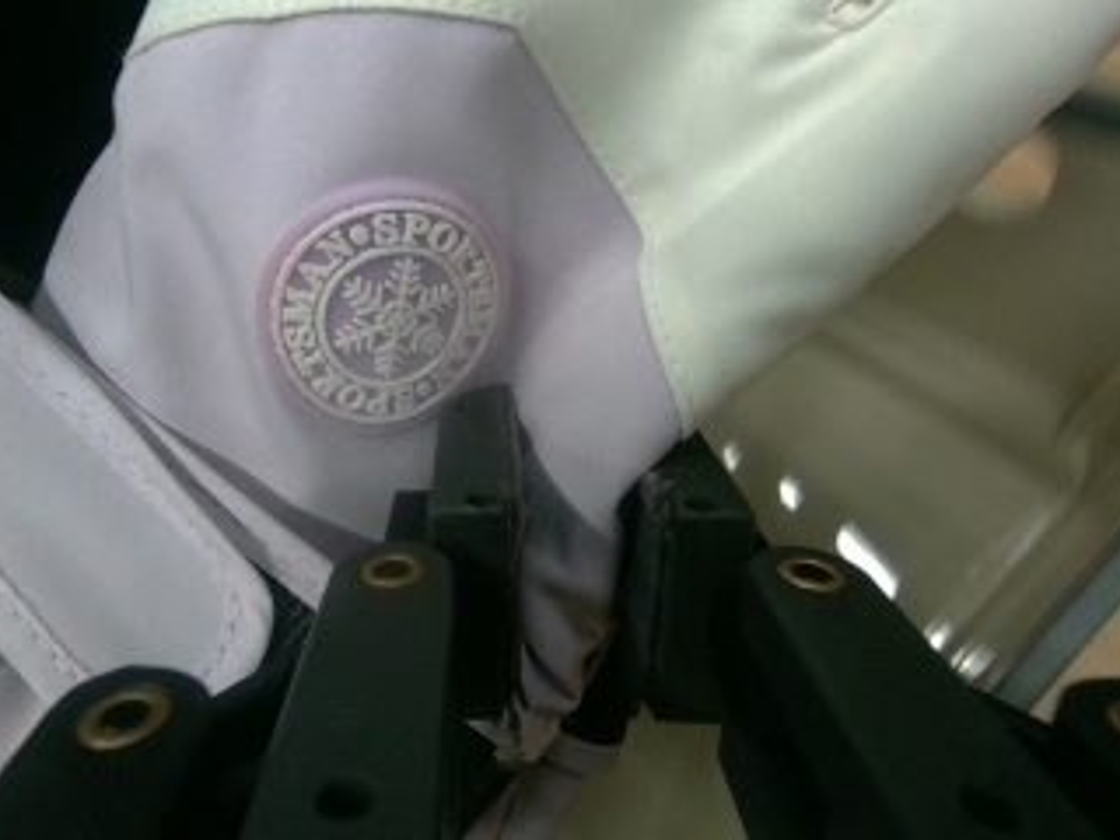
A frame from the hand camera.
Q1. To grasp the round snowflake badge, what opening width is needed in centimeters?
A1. about 2.7 centimetres

